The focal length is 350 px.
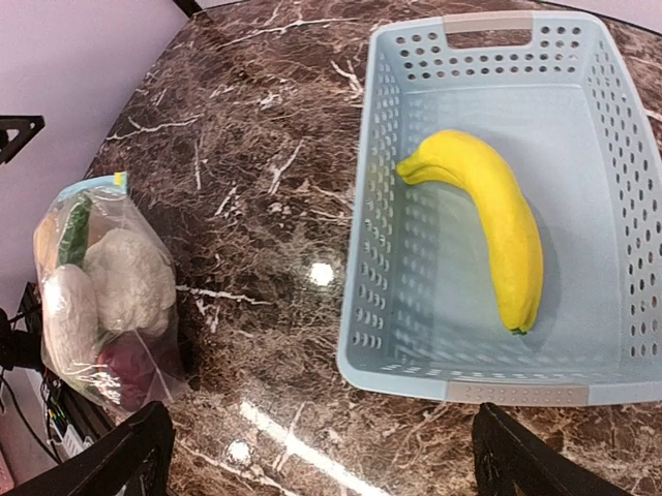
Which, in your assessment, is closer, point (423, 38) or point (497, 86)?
point (423, 38)

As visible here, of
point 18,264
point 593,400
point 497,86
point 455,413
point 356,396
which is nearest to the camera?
point 593,400

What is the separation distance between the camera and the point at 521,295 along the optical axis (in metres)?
0.19

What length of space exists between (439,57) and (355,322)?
0.25 metres

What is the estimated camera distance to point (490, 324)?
0.24 metres

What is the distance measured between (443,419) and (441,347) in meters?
0.06

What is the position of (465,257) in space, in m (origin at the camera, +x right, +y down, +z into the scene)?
(0.114, 0.007, 0.265)

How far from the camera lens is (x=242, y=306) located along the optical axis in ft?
1.10

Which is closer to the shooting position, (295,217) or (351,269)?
(351,269)

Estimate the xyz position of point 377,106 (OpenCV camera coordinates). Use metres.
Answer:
(0.044, -0.112, 0.264)

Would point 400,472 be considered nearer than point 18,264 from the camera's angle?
Yes

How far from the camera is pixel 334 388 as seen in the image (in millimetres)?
276

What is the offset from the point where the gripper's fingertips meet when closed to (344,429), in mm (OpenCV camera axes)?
(19, 94, 167)

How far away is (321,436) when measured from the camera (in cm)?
26.6

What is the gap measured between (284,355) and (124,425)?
0.23m

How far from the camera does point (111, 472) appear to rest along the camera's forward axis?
60 mm

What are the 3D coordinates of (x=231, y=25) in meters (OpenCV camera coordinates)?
(-0.163, -0.405, 0.542)

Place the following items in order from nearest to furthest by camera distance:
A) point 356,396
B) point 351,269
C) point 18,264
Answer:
point 351,269, point 356,396, point 18,264

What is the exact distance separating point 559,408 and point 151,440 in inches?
10.28

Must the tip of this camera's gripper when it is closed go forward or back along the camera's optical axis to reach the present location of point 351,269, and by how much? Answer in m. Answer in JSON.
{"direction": "forward", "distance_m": 0.118}

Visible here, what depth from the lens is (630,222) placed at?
0.625ft

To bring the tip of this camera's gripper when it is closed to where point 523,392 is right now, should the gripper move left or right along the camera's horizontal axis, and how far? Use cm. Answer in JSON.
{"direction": "right", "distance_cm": 10.5}

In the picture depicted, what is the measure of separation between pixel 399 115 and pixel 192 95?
354 mm

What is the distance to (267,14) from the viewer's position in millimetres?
506

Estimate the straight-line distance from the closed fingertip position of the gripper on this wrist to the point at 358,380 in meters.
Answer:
0.10

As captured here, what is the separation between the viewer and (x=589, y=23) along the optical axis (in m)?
0.20

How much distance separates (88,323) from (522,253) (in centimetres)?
31.2
